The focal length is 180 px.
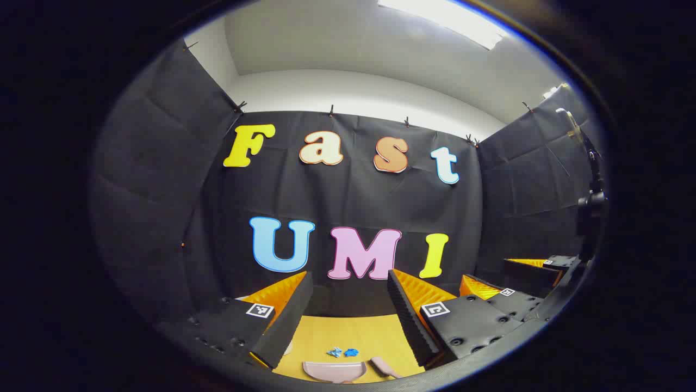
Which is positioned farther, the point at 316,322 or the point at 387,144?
the point at 387,144

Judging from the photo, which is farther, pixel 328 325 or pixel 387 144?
pixel 387 144

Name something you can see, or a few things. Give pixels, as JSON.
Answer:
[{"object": "wooden desktop", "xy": [348, 332]}, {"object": "small pink broom", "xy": [383, 366]}, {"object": "pink dustpan", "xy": [335, 371]}]

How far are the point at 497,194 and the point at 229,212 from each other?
4.372ft

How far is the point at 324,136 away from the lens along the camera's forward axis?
2.394ft

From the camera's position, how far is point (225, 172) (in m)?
0.64

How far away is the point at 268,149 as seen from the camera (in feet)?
2.25

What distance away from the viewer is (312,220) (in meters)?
0.66

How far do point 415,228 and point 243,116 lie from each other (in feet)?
3.53

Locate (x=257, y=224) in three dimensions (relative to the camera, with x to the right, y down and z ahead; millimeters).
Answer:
(-362, 117, 623)

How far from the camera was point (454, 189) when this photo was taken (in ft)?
2.54

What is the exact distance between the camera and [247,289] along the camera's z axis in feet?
1.85

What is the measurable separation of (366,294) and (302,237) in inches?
15.55

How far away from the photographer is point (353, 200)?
69.4 centimetres

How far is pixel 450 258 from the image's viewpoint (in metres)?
0.71

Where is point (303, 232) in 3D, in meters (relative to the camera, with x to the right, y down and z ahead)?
(-0.173, 0.148, 0.642)

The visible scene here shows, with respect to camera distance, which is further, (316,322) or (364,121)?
(364,121)

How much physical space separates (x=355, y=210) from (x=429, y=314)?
0.63 meters
